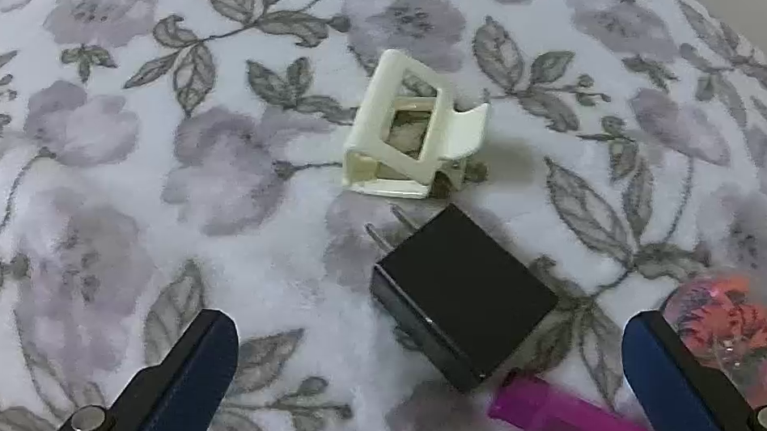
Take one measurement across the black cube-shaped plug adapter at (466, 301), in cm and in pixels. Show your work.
True span ~ 5.0 cm
Edge pixels: (405, 239), (515, 351)
Span in pixels = sqrt((515 - 405)**2 + (351 - 239)**2) = 157 px
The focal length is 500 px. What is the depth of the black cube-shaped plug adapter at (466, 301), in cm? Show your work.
Distance = focal length * true span / span in pixels = 500 * 5.0 / 157 = 15.9 cm
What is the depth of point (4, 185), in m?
0.16
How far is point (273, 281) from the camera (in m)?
0.17
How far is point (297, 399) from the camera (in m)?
0.15
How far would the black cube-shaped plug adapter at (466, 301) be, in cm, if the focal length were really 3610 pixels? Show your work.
Distance = focal length * true span / span in pixels = 3610 * 5.0 / 157 = 115.0 cm
